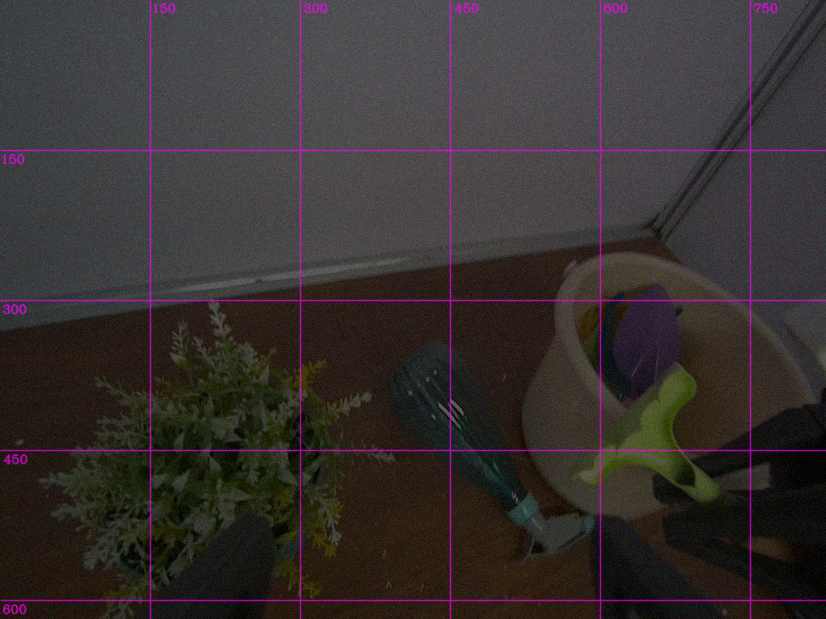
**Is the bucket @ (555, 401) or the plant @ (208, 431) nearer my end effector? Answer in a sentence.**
The closer one is the plant.

